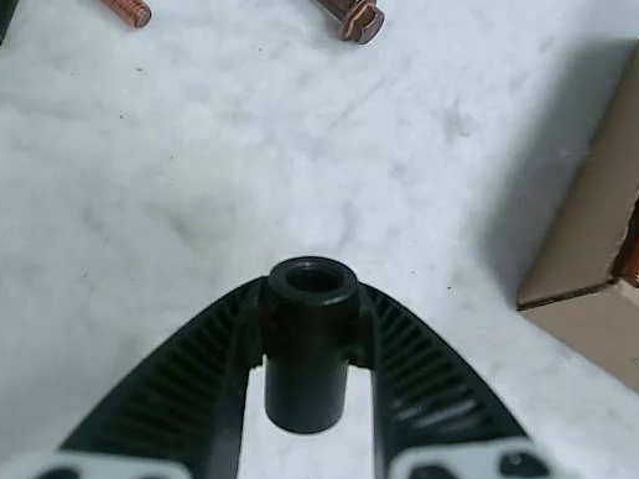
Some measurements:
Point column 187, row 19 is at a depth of 0.207 m.
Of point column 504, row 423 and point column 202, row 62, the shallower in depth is point column 504, row 423.
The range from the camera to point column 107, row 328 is 0.175 m.
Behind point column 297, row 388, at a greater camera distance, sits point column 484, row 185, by 0.076 m.
